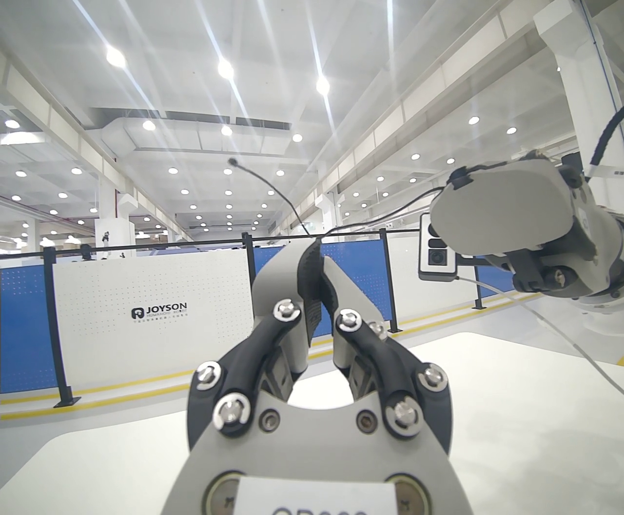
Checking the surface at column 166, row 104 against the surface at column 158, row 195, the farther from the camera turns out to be the surface at column 158, row 195.
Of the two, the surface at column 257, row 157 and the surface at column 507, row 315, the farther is the surface at column 257, row 157.
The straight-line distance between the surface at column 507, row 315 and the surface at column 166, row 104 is 5.52 m.
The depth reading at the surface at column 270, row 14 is 2.61 m.
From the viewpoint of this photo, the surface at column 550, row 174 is 0.09 m away.
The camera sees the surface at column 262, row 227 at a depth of 7.23 m.
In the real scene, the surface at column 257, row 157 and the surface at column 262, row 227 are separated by 2.64 m, point to point.
